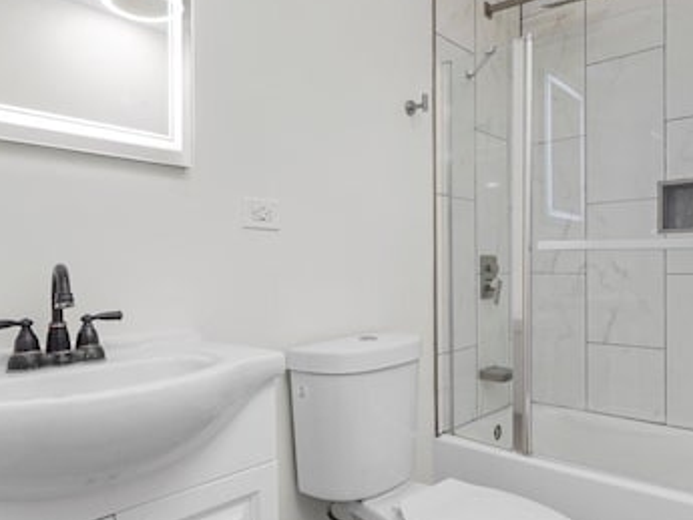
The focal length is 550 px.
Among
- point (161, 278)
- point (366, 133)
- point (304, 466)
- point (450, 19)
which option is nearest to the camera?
point (161, 278)

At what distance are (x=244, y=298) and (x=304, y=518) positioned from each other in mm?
678

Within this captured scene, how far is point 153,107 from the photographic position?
125 cm

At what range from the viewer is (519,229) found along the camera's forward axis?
5.96 feet

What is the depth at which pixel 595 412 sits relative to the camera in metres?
1.88

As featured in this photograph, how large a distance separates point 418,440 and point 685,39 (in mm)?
1685

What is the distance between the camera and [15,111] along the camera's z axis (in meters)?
1.06

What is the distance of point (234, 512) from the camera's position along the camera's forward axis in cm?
103

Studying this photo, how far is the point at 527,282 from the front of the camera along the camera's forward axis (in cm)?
181

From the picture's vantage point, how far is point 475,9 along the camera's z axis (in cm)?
233

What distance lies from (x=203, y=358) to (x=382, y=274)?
876mm

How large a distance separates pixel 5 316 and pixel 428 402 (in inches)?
56.5

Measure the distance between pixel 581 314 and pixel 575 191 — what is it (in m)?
0.41

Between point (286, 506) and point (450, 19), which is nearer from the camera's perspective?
point (286, 506)

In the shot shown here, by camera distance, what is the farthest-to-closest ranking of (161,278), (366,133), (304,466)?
(366,133), (304,466), (161,278)

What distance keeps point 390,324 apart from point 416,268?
250 millimetres

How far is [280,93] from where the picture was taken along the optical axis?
1528 mm

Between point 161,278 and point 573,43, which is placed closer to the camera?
point 161,278

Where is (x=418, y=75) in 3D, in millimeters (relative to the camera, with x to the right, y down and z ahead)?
(267, -681, 2036)

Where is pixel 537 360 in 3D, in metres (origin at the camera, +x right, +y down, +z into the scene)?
(0.63, 0.33, 1.82)

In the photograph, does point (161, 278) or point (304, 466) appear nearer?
point (161, 278)

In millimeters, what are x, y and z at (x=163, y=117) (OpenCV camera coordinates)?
(-418, -326, 1260)

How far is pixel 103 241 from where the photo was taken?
1161 millimetres
